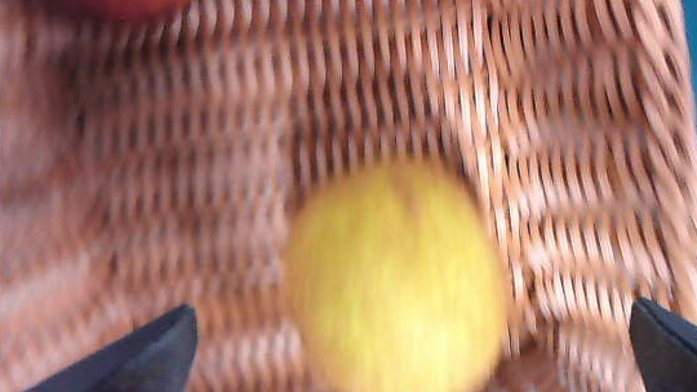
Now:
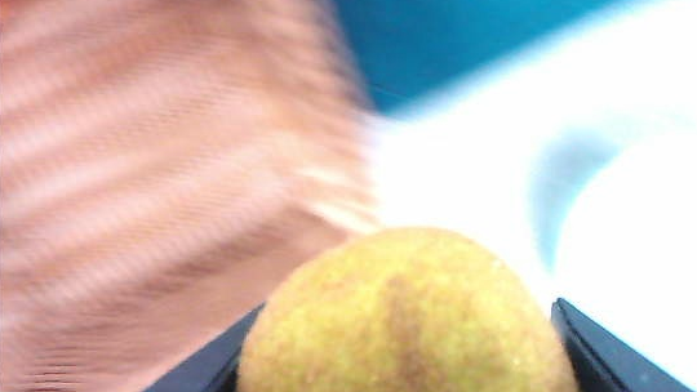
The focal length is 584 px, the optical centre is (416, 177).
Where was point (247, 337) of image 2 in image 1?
on the gripper
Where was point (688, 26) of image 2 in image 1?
out of view
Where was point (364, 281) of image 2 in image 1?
moved
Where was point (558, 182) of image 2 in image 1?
out of view
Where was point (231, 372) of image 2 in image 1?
on the gripper
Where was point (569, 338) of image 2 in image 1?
on the gripper
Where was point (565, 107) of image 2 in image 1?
out of view
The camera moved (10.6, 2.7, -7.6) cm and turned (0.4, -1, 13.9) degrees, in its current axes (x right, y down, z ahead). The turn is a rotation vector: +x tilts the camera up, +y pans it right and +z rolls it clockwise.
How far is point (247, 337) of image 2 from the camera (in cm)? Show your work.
Match in image 1: it moves with the camera, so can't triangulate
Estimated depth ≈ 10.0 cm
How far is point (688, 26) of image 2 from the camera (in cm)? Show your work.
Match in image 1: out of view, so can't triangulate
Estimated depth ≈ 30.6 cm
